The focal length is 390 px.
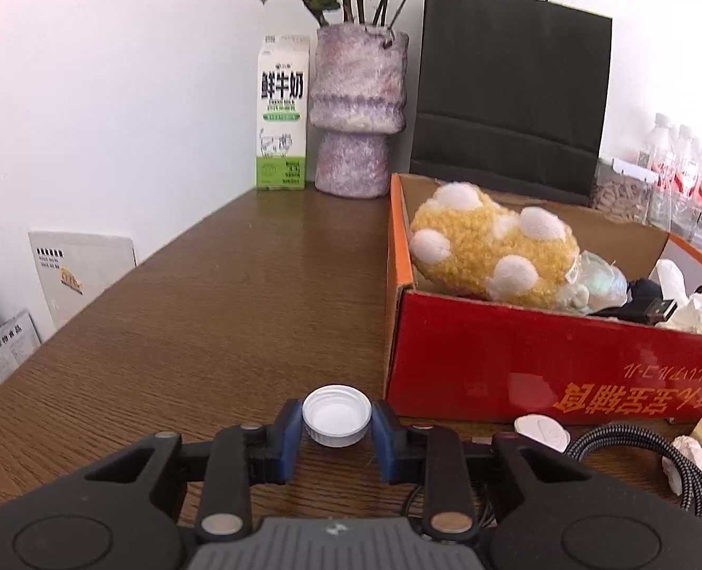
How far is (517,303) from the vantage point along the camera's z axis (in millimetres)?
183

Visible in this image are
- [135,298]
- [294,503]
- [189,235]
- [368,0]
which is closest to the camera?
[294,503]

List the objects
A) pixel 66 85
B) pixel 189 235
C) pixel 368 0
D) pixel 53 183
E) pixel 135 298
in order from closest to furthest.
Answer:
pixel 135 298
pixel 189 235
pixel 368 0
pixel 66 85
pixel 53 183

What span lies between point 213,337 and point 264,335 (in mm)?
33

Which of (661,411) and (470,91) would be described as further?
(470,91)

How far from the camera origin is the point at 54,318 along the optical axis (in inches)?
36.93

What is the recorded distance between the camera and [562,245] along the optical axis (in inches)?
6.90

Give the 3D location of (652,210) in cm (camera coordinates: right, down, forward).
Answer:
(43.3, -11.5, 43.3)

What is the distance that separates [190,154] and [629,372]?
718mm

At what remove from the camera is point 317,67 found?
0.467 meters

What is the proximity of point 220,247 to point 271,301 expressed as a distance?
11.5 centimetres

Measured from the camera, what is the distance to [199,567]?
4.3 centimetres

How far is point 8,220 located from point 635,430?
1353mm

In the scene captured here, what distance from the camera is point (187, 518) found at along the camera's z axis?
0.402 feet

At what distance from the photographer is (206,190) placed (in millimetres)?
680

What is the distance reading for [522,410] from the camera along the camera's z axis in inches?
6.85

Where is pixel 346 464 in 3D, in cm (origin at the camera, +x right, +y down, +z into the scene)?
(-0.1, 7.8, 15.8)

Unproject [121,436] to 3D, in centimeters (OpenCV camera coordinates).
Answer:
(-11.0, 7.1, 15.5)

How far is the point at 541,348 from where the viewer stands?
0.505ft

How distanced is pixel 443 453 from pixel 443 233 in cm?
14.0

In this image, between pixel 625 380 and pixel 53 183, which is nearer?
pixel 625 380

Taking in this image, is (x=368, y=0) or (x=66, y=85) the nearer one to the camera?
(x=368, y=0)

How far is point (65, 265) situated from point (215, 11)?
728 millimetres
